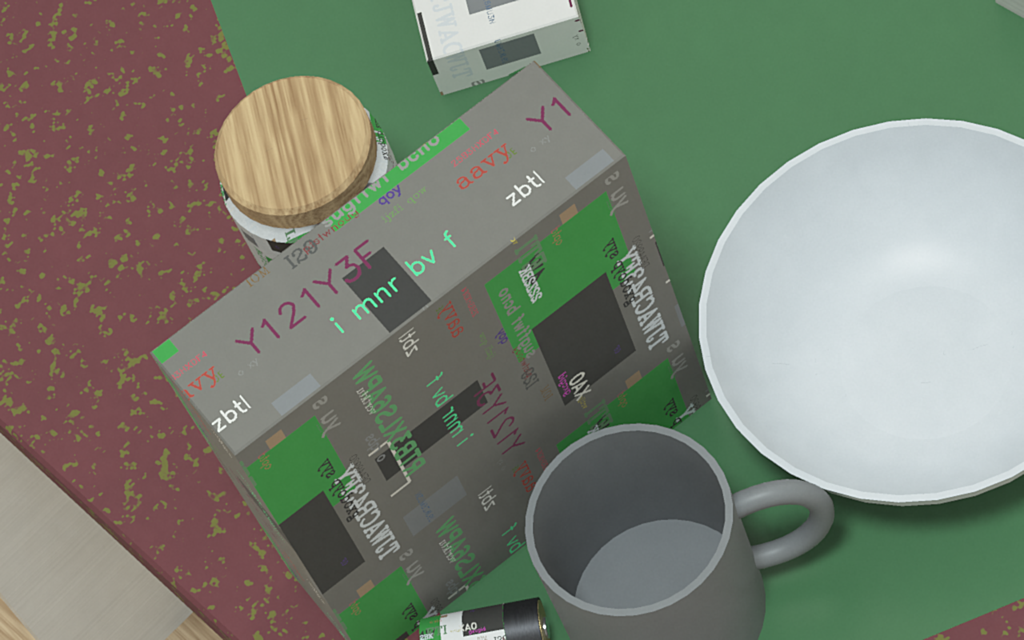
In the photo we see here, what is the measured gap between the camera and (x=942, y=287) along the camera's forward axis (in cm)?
152.2

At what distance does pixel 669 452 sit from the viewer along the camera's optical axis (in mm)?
1436

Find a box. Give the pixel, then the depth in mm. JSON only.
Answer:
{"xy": [439, 357], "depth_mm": 1363}

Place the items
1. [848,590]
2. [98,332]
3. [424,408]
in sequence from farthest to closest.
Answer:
[98,332] → [848,590] → [424,408]

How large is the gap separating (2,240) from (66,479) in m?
0.13

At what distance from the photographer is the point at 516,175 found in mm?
1351

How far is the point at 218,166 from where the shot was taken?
1482 mm

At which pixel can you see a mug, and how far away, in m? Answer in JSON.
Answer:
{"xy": [658, 538], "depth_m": 1.495}

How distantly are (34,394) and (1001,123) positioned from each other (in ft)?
1.45

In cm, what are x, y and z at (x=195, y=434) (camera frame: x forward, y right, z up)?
(156.8, -13.8, -5.0)

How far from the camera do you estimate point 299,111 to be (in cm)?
148.5

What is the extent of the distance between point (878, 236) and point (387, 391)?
27.2 centimetres

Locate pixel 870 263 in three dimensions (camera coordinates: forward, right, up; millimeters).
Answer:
(1529, 152, 24)

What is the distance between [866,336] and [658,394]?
9.6 centimetres

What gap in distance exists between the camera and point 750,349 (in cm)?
150.1

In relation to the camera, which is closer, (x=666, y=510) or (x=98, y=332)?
(x=666, y=510)

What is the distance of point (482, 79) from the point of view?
1619mm

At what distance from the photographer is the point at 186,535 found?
154.6 cm

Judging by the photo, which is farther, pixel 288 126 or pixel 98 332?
pixel 98 332
